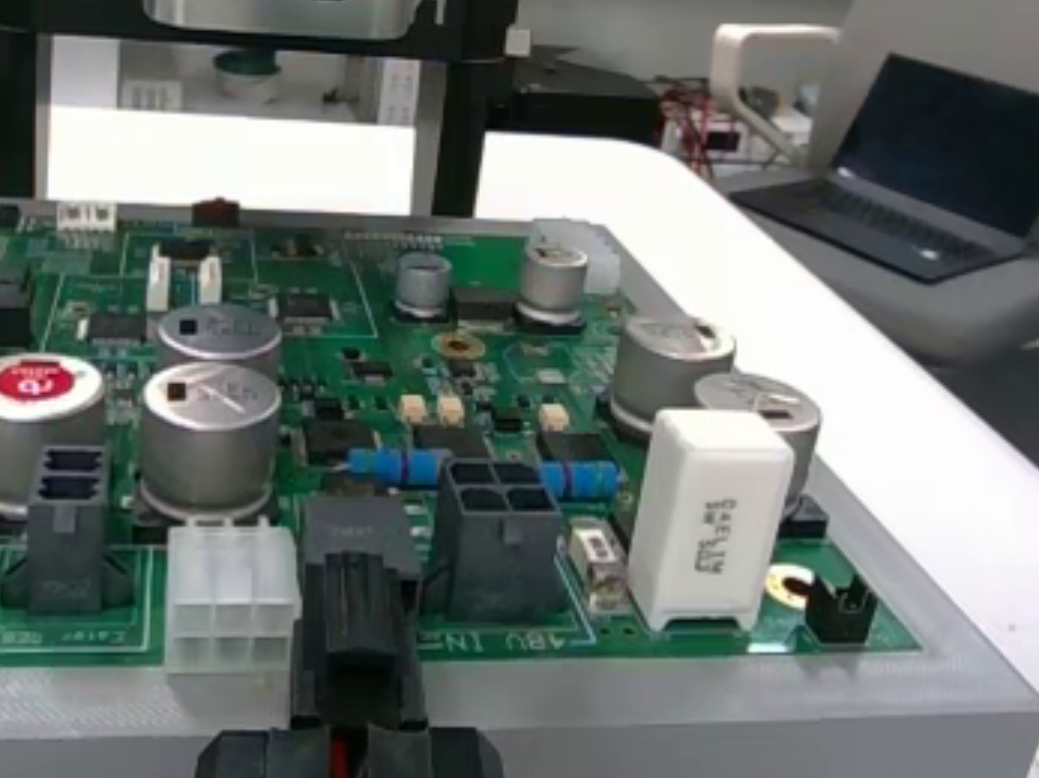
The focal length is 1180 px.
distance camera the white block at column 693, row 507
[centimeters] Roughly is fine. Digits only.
14
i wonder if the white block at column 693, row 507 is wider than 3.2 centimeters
No.
